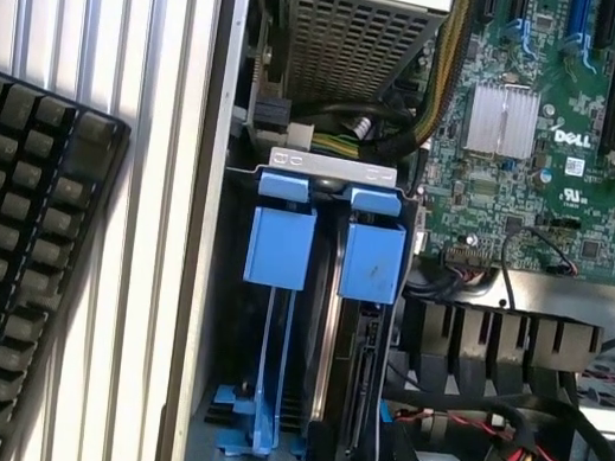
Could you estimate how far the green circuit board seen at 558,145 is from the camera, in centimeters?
30.5
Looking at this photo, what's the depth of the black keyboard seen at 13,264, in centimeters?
27.7
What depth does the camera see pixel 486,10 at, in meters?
0.290
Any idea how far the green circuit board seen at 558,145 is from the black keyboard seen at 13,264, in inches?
13.7
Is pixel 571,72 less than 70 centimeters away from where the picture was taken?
yes
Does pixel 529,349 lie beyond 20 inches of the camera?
no
